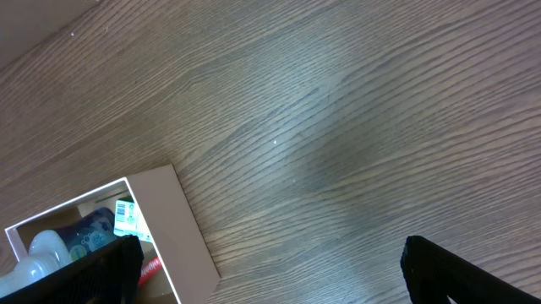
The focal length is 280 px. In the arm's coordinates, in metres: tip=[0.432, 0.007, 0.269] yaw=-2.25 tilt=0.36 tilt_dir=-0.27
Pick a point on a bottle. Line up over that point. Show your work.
Bottle: pixel (61, 245)
Where the gripper would land: (300, 156)
Offset right in the image: about -0.283 m
Offset up in the image: about -0.105 m
Image right, in the arm's axes = (cos(yaw), sin(yaw)) = (cos(-2.25), sin(-2.25)) = (-0.628, -0.778)
Image up, in the arm's axes = (-sin(yaw), cos(yaw)) = (0.778, -0.628)
Move = offset right * image right + offset up * image up = -0.283 * (-0.628, -0.778) + (-0.105) * (0.778, -0.628) = (0.096, 0.286) m
Goal = tip + move = (0.432, 0.007) + (0.096, 0.286) = (0.528, 0.293) m
Length of the move = sqrt(0.096^2 + 0.286^2) = 0.302 m
Lined up already (within 0.02 m)? 0.302 >= 0.02, so no
